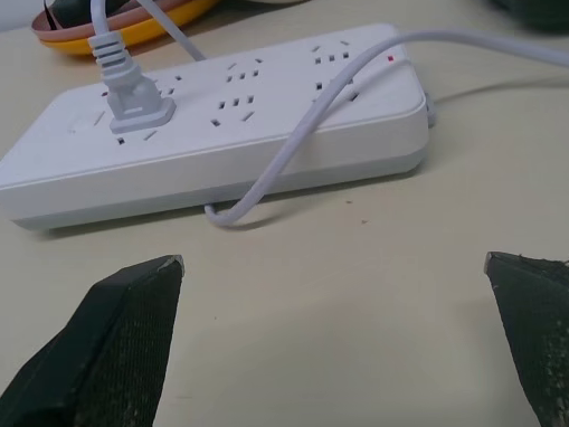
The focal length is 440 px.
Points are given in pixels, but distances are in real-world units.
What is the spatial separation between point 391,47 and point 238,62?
0.269 feet

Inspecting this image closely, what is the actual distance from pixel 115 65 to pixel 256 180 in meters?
0.077

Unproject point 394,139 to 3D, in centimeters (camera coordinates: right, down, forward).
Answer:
(4.4, -3.0, 17.6)

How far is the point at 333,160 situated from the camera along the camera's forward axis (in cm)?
18.3

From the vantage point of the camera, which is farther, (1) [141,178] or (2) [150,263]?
(1) [141,178]

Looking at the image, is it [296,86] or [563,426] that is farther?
[296,86]

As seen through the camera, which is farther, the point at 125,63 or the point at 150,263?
the point at 125,63

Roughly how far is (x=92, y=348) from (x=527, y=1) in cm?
28.1

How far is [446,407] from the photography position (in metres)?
0.105

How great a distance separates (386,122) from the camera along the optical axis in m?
0.172

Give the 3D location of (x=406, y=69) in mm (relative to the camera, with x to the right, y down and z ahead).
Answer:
(54, -64, 195)

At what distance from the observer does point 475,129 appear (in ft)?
0.649

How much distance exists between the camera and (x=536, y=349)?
7.7 centimetres

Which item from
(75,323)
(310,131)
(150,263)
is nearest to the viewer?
(75,323)

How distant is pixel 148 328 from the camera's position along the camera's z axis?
0.079 metres

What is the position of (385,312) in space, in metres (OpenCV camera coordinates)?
(0.031, 0.031, 0.136)

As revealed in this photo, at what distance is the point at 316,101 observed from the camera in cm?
17.6

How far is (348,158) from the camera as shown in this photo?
18.2 cm

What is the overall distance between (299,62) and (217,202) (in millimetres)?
84

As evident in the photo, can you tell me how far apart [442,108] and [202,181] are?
0.122m

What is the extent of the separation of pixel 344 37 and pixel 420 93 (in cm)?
7.4

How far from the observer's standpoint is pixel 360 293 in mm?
145

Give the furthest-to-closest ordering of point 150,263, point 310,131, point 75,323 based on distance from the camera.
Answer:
point 310,131 → point 150,263 → point 75,323
